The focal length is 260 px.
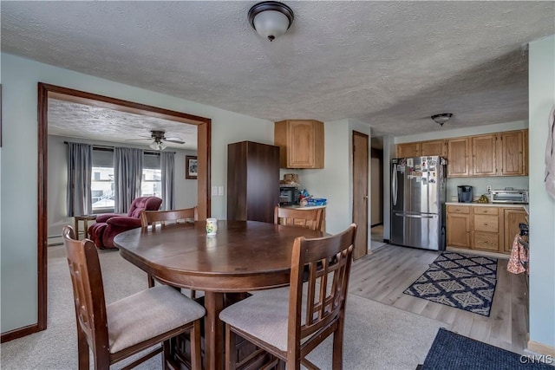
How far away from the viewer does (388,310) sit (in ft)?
8.12

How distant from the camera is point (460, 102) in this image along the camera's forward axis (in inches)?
128

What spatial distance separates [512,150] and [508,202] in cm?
87

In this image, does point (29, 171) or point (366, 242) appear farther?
point (366, 242)

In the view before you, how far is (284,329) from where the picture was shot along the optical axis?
116 cm

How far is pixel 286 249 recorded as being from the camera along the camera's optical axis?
1.39 m

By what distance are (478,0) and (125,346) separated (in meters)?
2.44

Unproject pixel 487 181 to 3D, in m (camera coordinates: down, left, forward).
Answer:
(-0.06, -3.90, 4.84)

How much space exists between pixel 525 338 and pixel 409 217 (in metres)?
3.07

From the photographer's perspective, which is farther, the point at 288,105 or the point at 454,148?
the point at 454,148

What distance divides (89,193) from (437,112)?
6.78 m

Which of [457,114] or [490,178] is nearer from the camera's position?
[457,114]

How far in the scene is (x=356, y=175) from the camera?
14.1 feet

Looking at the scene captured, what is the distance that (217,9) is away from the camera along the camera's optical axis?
1.49 meters

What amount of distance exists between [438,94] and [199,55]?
2.59m

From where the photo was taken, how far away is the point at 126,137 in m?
5.50

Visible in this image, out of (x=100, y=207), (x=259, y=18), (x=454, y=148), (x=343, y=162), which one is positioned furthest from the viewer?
(x=100, y=207)

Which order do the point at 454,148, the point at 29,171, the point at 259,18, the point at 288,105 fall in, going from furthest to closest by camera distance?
the point at 454,148 > the point at 288,105 > the point at 29,171 > the point at 259,18

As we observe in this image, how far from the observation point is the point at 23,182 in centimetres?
210

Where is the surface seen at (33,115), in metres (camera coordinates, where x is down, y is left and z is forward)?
(-0.57, 2.00, 2.14)

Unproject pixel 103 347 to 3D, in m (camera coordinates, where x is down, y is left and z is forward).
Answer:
(0.65, 0.70, 1.05)

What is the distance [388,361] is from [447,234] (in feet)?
12.6

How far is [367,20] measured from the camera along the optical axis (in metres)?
1.58
